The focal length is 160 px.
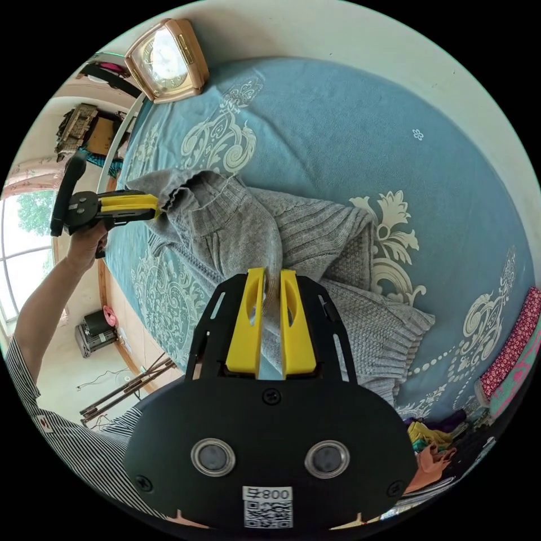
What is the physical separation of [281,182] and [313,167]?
0.07 m

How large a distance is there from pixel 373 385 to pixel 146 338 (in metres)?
3.28

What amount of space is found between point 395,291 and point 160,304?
2.547 feet

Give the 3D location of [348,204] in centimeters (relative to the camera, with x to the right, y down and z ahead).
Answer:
(14.3, -13.4, 26.6)

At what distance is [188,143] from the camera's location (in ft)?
1.25

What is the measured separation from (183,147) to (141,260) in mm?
497

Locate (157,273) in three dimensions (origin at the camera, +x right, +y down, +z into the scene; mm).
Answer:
(-459, -4, 528)

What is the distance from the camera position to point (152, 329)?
0.62 meters

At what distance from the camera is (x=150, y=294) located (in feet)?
1.88

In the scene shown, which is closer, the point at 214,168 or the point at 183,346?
the point at 214,168

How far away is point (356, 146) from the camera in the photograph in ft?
0.76

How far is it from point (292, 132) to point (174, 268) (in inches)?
20.65

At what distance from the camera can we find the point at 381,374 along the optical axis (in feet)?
0.82

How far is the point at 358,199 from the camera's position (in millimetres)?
257

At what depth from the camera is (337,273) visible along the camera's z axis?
0.29 meters

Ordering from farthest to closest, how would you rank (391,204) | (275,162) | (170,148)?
1. (170,148)
2. (275,162)
3. (391,204)

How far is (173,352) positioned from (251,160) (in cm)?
75.7

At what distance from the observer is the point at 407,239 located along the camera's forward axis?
234 mm

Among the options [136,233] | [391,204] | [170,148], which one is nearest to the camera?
[391,204]

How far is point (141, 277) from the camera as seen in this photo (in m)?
0.58

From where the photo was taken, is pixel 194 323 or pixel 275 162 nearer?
pixel 275 162

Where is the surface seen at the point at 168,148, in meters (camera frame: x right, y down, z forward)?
(-0.410, -0.492, 0.417)

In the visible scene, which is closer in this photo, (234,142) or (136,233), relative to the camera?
(234,142)
